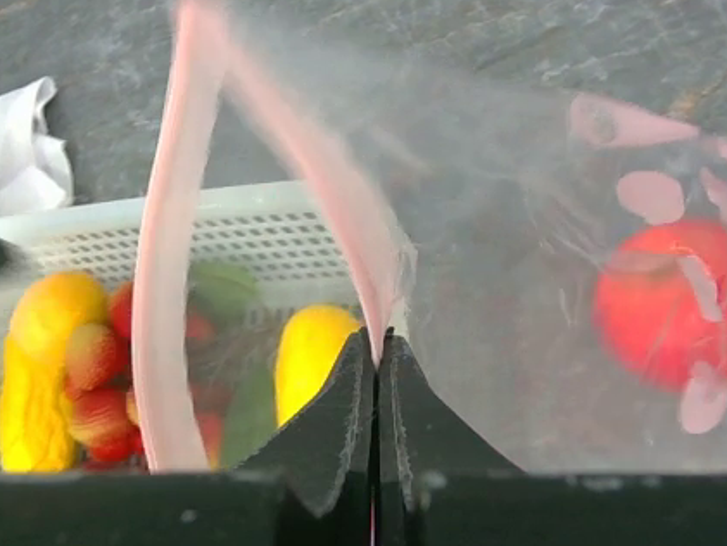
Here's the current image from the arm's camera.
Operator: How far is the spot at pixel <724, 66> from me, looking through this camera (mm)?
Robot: 386 millimetres
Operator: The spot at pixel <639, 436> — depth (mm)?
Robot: 348 millimetres
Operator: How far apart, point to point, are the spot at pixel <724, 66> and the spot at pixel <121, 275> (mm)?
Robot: 407 millimetres
